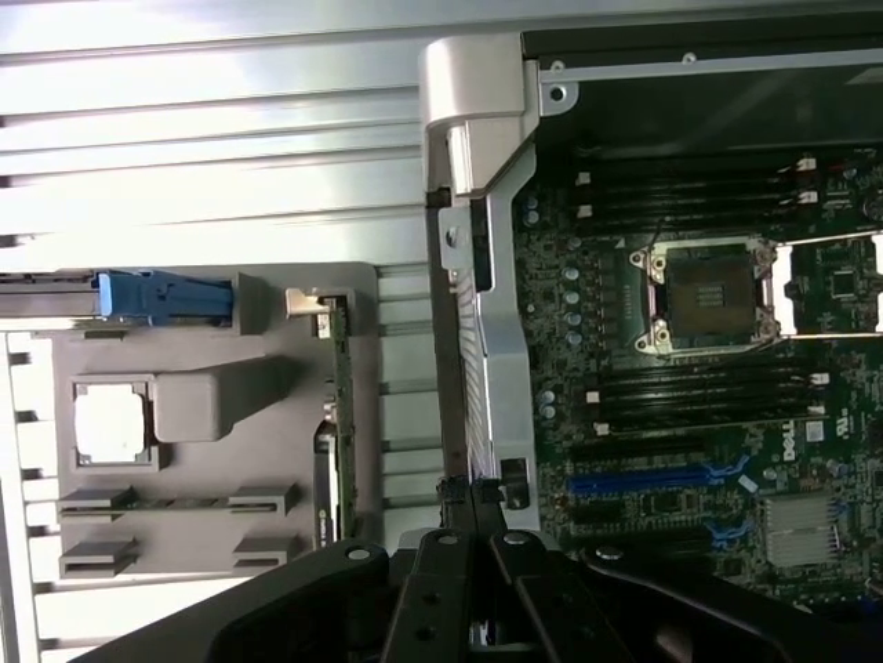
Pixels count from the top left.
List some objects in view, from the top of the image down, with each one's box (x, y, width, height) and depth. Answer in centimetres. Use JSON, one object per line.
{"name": "open computer chassis", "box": [421, 14, 462, 598], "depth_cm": 35.0}
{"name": "green motherboard", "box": [513, 148, 370, 461], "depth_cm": 35.2}
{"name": "CPU processor", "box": [629, 238, 148, 118], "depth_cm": 35.1}
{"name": "grey foam tray", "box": [54, 264, 328, 309], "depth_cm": 36.6}
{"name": "blue plastic component", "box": [98, 271, 135, 55], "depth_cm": 23.5}
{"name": "green expansion card", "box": [313, 297, 44, 250], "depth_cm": 29.2}
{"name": "blue plastic component", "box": [567, 456, 182, 40], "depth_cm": 35.5}
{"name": "blue plastic component", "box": [705, 521, 48, 27], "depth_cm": 35.0}

